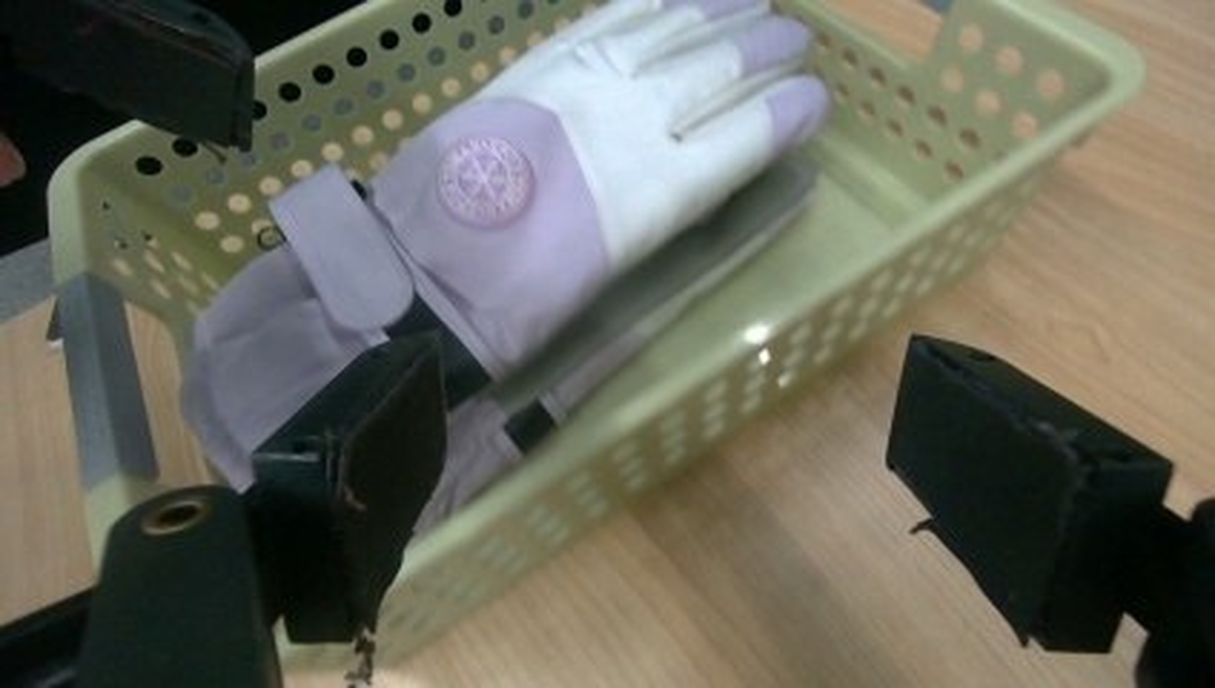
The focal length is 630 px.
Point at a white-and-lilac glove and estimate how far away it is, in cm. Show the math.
Pixel: (640, 116)
Endpoints: (184, 405), (808, 42)
Span in pixels = √((808 − 184)² + (405 − 42)²) = 722 px
Actual span ≈ 25.2 cm
Depth = focal length × actual span / span in pixels = 630 × 25.2 / 722 = 22.0 cm
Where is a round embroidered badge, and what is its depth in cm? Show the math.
Pixel: (482, 167)
Endpoints: (439, 180), (531, 180)
Span in pixels = 531 − 439 = 92 px
Actual span ≈ 2.8 cm
Depth = focal length × actual span / span in pixels = 630 × 2.8 / 92 = 19.2 cm
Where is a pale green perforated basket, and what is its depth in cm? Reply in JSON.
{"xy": [955, 124], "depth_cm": 22.4}
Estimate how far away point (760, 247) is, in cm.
25.3
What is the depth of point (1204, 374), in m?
0.205
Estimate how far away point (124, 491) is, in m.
0.159
